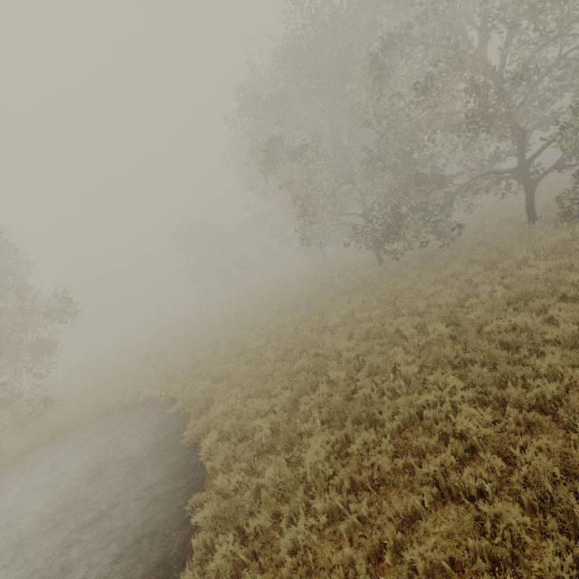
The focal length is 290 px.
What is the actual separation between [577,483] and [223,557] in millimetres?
5054

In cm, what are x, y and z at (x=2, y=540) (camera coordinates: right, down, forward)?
(-789, 690, 796)

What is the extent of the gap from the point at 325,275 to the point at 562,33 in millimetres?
18320

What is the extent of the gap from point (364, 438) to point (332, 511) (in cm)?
127

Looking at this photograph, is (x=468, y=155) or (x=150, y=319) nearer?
(x=468, y=155)

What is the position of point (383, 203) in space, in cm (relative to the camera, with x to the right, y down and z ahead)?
(733, -677, 2267)

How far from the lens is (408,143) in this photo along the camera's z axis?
15523mm

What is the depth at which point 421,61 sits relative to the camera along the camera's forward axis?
12891 millimetres

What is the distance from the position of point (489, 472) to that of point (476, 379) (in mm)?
2195

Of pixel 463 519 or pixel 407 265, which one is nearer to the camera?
pixel 463 519

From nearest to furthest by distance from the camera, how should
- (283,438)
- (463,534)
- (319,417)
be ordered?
1. (463,534)
2. (283,438)
3. (319,417)

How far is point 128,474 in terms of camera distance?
28.1 ft

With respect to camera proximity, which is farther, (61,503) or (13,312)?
(13,312)

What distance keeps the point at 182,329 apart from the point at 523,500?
28240mm

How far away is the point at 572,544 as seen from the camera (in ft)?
10.5

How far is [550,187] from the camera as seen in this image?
23.8m

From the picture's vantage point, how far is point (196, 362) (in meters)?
16.2

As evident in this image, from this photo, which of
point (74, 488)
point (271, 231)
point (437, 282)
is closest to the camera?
point (74, 488)

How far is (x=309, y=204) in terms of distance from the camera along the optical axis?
18.1m

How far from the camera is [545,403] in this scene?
5180 mm
